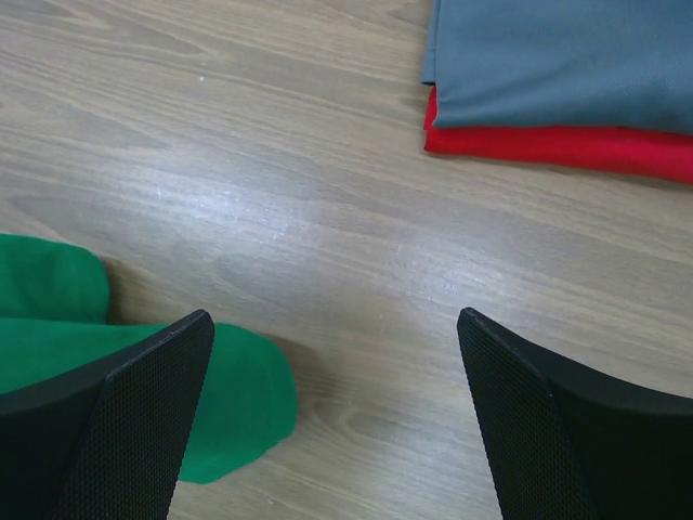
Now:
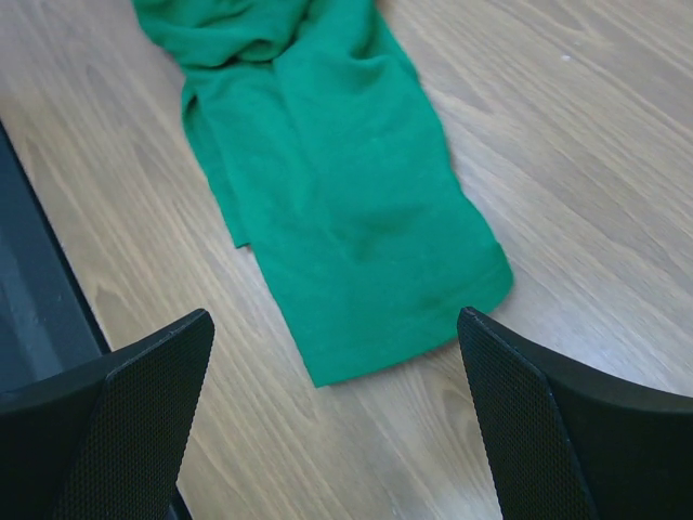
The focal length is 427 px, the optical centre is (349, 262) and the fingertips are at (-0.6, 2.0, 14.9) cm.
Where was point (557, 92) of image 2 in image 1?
[209, 108]
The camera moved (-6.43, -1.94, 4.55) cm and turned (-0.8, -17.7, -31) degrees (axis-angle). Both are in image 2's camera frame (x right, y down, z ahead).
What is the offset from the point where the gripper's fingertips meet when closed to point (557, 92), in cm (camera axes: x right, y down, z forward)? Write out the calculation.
Match in image 1: (209, 108)
Lens distortion: small
With the camera's turn undone = (209, 108) rotated by (0.8, 17.7, 31) degrees = (437, 90)
Disparity in x = 437 - 557 = -120 px
Pixels from centre = 437 - 349 = 88 px
Depth = (focal length × move right - pixels from centre × move ahead) / disparity = (427 × (-6.43) - 88 × 4.55) / (-120) = (-2745.61 - 400.4) / (-120) = -3146.01 / (-120) = 26.2 cm
Right of the camera ≈ 12.9 cm
Down from the camera ≈ -10.6 cm
From the fingertips = (right, down, depth) - fingertips = (12.9, -10.6, 26.2) - (-0.6, 2.0, 14.9) = (13.5, -12.6, 11.3) cm
Would the fingertips close on that exact spot? no
